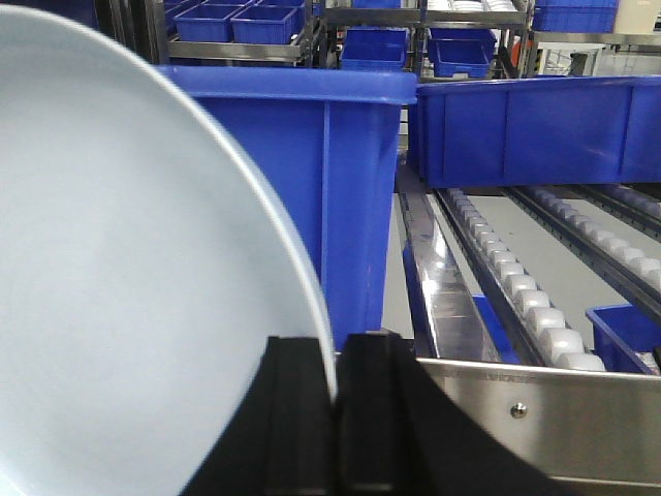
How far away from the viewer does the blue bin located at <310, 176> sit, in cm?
26.0
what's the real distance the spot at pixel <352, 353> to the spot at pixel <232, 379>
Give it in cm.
4.4
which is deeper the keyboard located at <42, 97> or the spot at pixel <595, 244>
no keyboard in view
